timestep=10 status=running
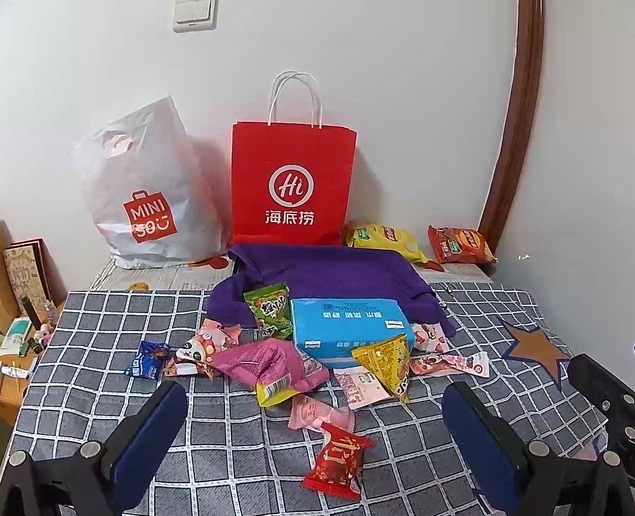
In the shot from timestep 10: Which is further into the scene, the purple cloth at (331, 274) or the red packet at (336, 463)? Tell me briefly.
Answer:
The purple cloth, by depth.
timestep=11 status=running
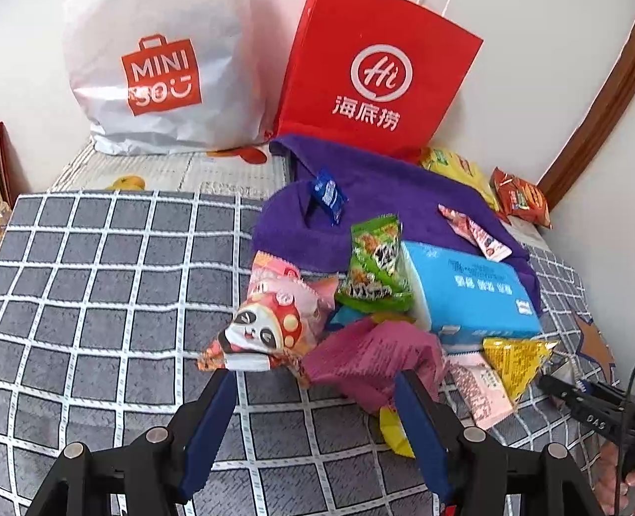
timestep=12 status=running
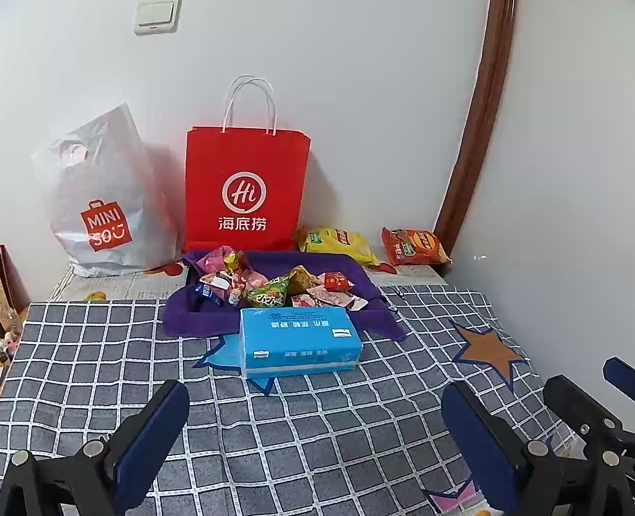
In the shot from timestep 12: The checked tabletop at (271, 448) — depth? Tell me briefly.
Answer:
Maybe 11.1 inches.
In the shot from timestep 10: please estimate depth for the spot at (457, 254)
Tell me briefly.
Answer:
Depth: 28.3 inches.
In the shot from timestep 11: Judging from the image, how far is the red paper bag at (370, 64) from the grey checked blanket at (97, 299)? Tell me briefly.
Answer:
Somewhere around 15.8 inches.
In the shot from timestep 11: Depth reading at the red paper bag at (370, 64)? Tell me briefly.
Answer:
13.4 inches, roughly.
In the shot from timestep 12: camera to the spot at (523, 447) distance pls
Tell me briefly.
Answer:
The depth is 2.3 inches.
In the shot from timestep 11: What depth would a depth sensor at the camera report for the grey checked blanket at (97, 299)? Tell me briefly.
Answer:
About 7.6 inches.
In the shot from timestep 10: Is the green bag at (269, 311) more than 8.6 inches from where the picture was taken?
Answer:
Yes
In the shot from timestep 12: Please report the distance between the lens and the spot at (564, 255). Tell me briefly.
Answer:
It's about 19.6 inches away.
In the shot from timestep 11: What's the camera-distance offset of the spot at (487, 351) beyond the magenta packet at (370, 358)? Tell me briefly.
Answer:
It's 2.4 inches farther away.
